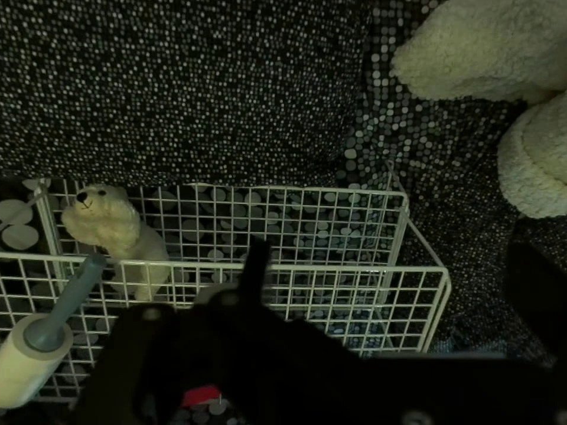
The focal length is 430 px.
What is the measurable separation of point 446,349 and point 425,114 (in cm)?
46.4

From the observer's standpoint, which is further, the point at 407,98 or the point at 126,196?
the point at 407,98

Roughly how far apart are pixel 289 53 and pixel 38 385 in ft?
1.65

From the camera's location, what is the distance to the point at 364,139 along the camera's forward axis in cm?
77.5

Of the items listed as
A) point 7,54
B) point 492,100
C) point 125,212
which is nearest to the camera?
point 7,54

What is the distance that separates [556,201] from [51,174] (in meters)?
0.76

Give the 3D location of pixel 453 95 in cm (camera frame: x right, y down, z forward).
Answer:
(29.0, -20.0, 72.5)

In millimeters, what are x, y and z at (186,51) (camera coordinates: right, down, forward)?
(-120, -200, 545)

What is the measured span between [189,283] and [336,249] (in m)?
0.25

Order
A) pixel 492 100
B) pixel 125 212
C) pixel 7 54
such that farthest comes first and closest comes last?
1. pixel 492 100
2. pixel 125 212
3. pixel 7 54

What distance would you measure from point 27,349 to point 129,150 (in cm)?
27.0

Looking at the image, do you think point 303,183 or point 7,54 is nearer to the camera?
point 7,54

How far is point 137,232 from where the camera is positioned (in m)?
0.63

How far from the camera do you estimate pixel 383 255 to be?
0.77m

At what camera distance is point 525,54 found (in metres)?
0.63

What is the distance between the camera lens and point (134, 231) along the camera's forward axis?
2.062 feet

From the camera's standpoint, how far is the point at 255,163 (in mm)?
641

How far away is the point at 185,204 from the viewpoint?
0.69 m

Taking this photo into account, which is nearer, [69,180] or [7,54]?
[7,54]

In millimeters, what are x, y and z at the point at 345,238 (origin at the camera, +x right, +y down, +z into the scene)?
(106, 44, 740)

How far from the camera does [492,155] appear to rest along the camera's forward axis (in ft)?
2.52

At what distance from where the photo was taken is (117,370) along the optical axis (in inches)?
3.60

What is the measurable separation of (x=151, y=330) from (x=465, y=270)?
2.686 feet
